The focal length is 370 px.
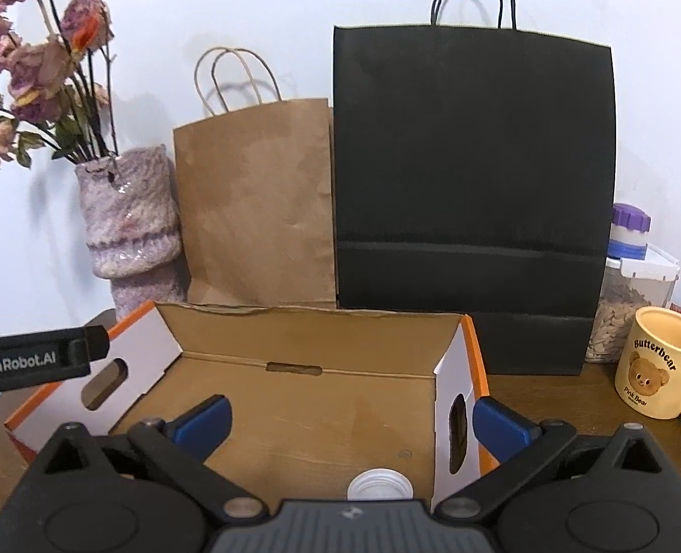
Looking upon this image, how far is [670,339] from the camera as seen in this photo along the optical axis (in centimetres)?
26.0

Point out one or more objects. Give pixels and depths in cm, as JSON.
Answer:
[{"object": "cream bear mug", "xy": [662, 370], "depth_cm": 22.4}, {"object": "black paper bag", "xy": [472, 191], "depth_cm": 29.3}, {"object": "white ridged round cap", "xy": [379, 484], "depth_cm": 20.5}, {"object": "lidded jar", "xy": [627, 299], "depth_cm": 29.1}, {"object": "box", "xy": [303, 339], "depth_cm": 35.1}, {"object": "brown paper bag", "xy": [258, 200], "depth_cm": 38.3}]

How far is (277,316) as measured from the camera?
13.71 inches

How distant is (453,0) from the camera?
0.320 meters

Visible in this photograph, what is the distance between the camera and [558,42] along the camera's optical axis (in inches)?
8.96

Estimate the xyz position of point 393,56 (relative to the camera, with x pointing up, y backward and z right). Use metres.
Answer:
(0.187, -0.272, 0.043)

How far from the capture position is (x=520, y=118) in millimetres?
262

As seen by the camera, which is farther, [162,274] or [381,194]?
[162,274]

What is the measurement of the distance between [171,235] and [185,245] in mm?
23

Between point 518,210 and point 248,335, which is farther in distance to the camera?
point 248,335

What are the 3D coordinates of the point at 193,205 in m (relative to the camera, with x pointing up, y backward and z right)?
(0.089, -0.420, -0.177)

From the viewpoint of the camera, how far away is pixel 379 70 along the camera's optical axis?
0.278 metres

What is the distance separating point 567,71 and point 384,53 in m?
0.156

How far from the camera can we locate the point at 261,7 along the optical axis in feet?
1.184

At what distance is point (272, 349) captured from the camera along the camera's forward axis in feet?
1.193

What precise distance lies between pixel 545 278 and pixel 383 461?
21.1 centimetres

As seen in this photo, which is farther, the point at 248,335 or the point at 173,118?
the point at 173,118

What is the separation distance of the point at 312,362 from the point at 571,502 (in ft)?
1.060
